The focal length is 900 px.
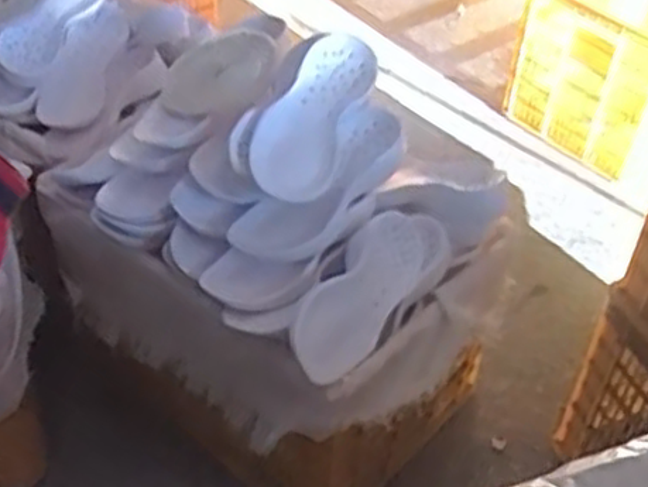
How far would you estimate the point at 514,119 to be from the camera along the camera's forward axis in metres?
2.354

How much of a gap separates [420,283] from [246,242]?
0.831ft

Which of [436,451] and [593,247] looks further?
[593,247]

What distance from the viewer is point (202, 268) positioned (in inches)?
49.58

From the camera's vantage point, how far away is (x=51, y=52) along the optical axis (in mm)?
1603

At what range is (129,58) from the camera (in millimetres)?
1673

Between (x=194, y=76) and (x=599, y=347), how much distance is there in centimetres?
75.1

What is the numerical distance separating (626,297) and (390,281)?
35.7 centimetres

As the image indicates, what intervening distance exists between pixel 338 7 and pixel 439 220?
159.5 cm

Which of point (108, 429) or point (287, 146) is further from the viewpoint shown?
point (108, 429)

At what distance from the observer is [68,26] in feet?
5.352

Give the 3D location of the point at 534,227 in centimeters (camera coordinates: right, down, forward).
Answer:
(49.1, -3.6, 207.5)

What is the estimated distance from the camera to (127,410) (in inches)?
61.65

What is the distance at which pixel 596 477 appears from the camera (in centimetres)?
53.4

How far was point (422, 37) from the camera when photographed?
2710 mm

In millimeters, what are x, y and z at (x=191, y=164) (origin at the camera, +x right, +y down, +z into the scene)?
(-190, -113, 1306)

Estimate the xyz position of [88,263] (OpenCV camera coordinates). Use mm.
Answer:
(-369, 32, 1427)

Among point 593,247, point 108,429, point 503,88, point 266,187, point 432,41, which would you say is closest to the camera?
point 266,187

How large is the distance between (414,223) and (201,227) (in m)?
0.310

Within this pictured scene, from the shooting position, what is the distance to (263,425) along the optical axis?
1295mm

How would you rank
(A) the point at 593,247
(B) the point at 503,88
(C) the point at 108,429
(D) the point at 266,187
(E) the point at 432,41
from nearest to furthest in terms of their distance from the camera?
(D) the point at 266,187, (C) the point at 108,429, (A) the point at 593,247, (B) the point at 503,88, (E) the point at 432,41

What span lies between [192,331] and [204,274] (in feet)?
0.318
